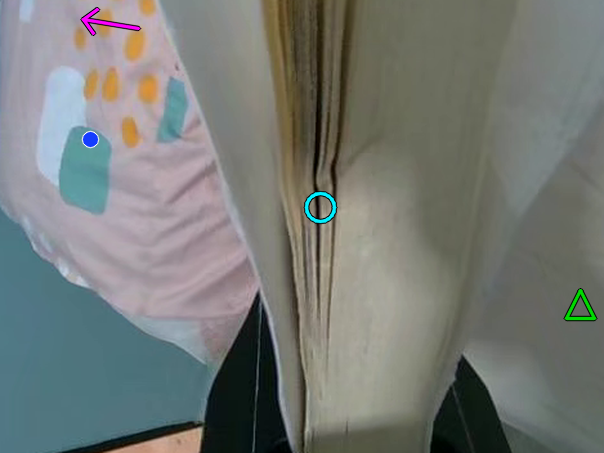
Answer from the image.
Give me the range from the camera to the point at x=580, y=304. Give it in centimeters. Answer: 20.0 cm.
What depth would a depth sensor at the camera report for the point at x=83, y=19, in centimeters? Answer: 31.6 cm.
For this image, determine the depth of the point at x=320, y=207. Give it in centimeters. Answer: 6.3 cm.
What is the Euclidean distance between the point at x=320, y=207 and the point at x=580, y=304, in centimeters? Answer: 17.5 cm.
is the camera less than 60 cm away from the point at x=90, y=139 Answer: Yep.
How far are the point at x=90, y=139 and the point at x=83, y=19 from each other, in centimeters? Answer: 7.4 cm.
